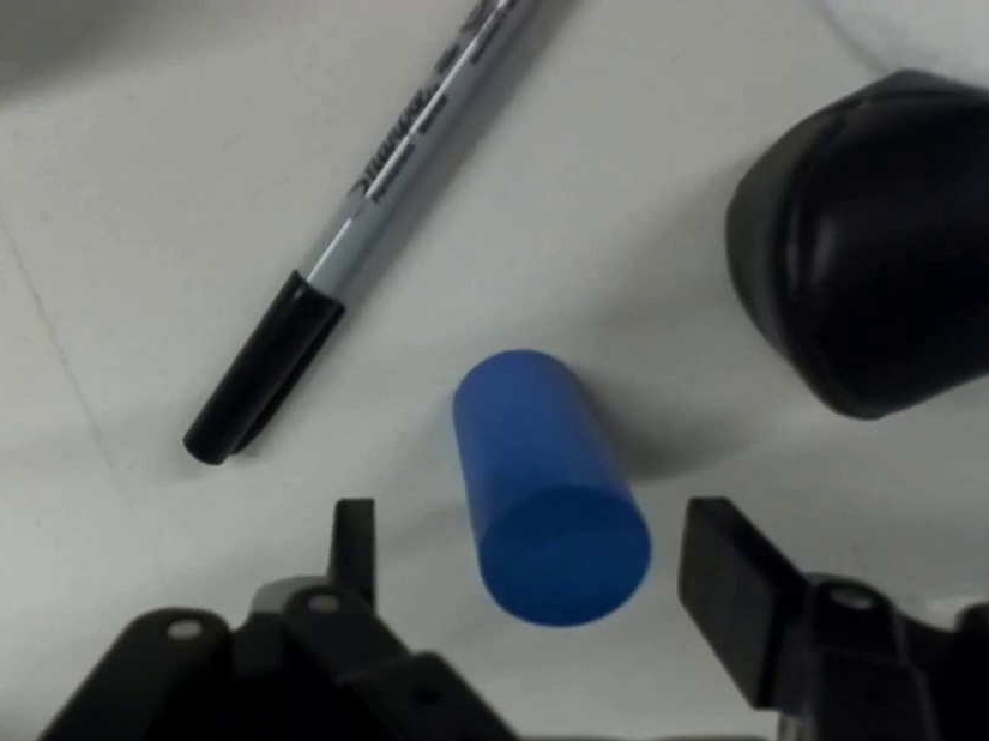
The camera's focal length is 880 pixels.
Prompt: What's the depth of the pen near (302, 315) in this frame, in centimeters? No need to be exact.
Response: 18 cm

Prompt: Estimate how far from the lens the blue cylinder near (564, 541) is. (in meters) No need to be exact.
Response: 0.14 m

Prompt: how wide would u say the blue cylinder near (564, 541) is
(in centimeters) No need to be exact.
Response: 3 cm

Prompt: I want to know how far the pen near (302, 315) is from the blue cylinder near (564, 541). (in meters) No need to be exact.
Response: 0.07 m

